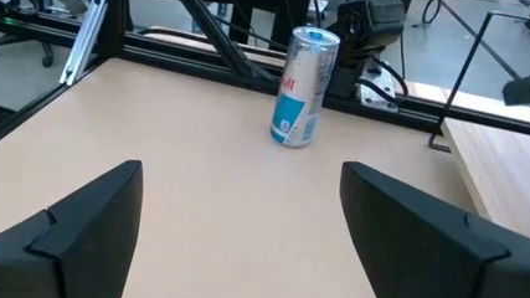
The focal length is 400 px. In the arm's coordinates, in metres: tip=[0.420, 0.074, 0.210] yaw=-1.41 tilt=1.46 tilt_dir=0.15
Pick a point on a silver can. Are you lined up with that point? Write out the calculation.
Silver can: at (313, 44)
Spot straight below the gripper: below the image
Error right in the image ≈ 0.116 m
Error up in the image ≈ 0.347 m
Image right, in the arm's axes = (cos(yaw), sin(yaw)) = (cos(-1.41), sin(-1.41)) = (0.160, -0.987)
Image up, in the arm's axes = (-sin(yaw), cos(yaw)) = (0.987, 0.160)
Move = error right × image right + error up × image up = 0.116 × (0.160, -0.987) + 0.347 × (0.987, 0.160) = (0.361, -0.059) m
Goal = tip + move = (0.420, 0.074) + (0.361, -0.059) = (0.781, 0.015) m
Length of the move = √(0.361² + (-0.059)²) = 0.366 m
Lined up (within 0.02 m)? 0.366 ≥ 0.02, so no
